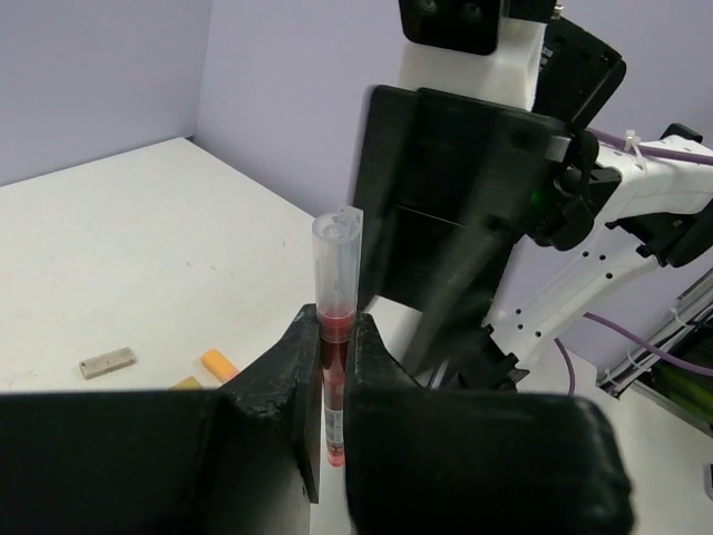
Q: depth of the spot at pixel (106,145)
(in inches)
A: 31.1
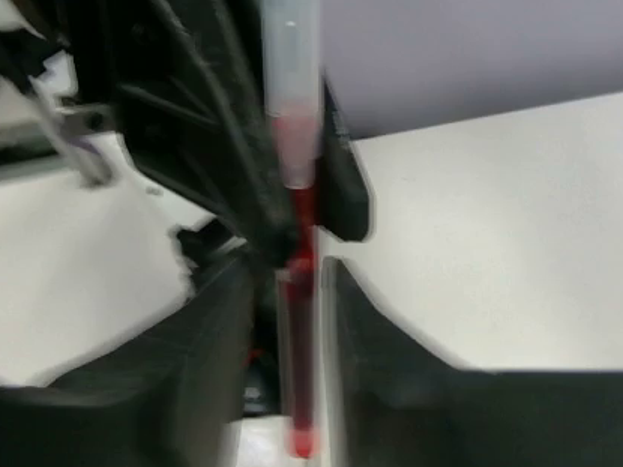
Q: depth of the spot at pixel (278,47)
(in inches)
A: 4.6
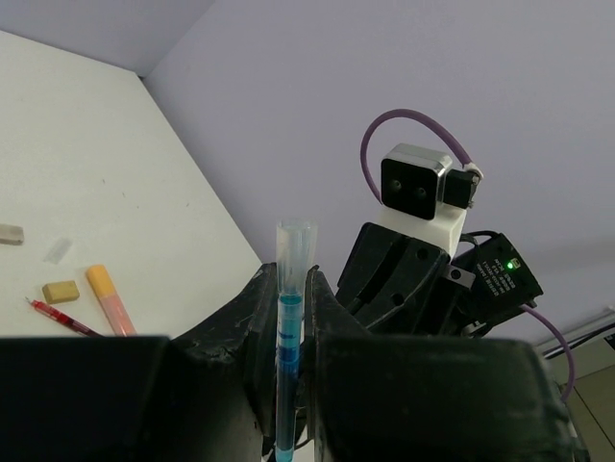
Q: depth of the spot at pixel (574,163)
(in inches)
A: 26.4
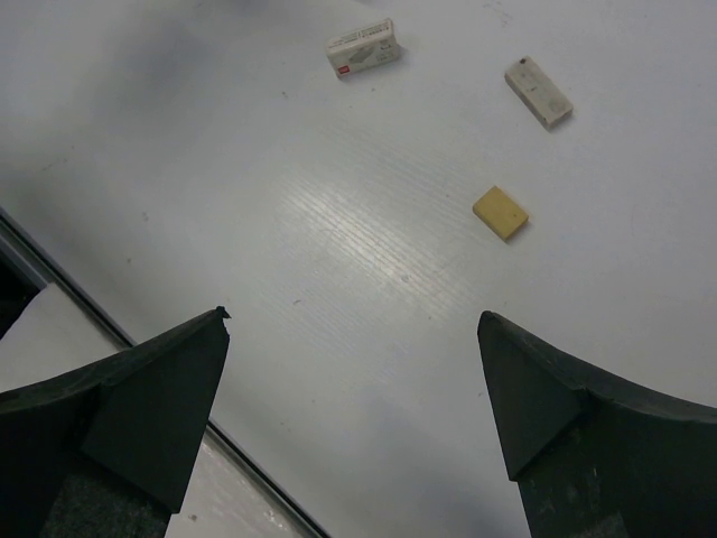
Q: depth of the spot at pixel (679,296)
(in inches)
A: 10.7
